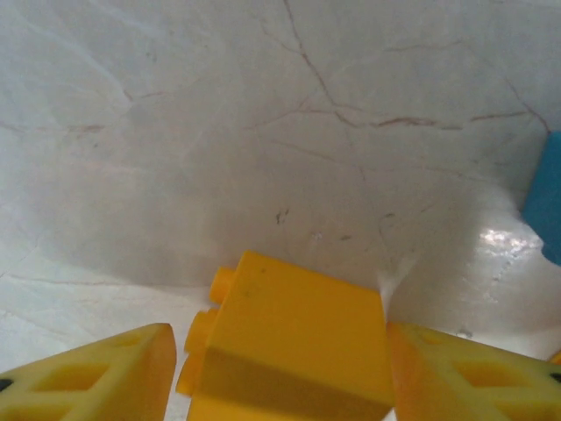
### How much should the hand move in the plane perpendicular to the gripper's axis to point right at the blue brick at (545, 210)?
5.2 cm to the right, 4.3 cm up

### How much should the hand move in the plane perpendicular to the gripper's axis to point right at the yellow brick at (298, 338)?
0.4 cm to the right, 1.5 cm up

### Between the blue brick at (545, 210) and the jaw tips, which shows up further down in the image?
the jaw tips

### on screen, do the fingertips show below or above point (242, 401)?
above

